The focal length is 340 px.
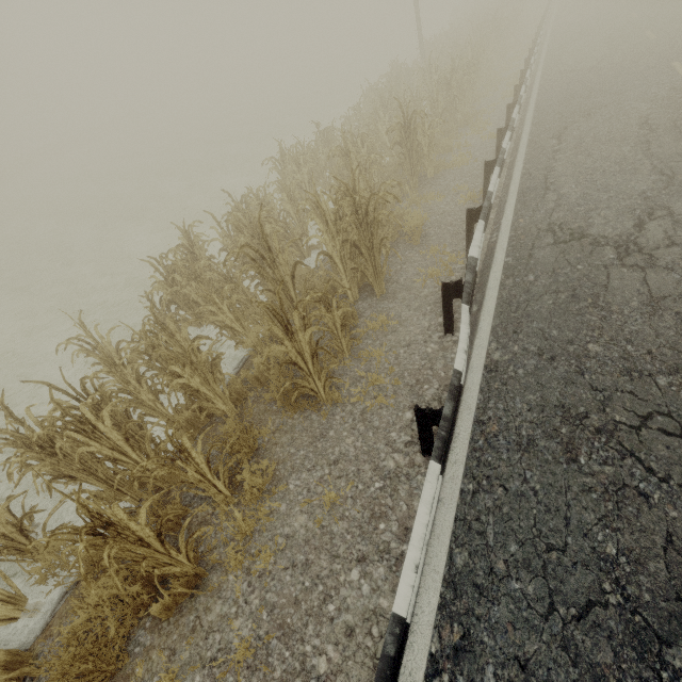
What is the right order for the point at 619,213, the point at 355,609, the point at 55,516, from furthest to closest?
the point at 619,213 → the point at 55,516 → the point at 355,609

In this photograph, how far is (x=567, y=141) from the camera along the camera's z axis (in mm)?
8203

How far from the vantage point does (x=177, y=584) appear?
3205mm

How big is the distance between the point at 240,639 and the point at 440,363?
358cm

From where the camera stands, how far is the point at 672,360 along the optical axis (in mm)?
3549

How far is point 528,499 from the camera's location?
9.93 feet

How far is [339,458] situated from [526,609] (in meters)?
2.11

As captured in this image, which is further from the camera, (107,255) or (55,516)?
(107,255)

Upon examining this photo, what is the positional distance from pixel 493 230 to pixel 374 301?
8.99 ft

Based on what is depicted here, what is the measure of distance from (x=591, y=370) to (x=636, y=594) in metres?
2.08

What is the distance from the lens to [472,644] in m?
2.47

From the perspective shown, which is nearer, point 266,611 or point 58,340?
point 266,611

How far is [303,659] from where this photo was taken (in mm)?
2787

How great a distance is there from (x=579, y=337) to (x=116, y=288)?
12186 mm

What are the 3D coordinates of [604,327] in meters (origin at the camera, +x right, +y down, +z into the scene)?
(3.16, -0.16, 4.08)

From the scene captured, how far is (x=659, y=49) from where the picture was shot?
11.4 meters

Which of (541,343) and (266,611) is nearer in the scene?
(266,611)

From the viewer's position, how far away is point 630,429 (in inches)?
126

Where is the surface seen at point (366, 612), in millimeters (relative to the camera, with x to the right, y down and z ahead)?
(212, 2293, 2883)

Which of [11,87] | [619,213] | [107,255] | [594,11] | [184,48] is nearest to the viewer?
[619,213]

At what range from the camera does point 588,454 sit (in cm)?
314
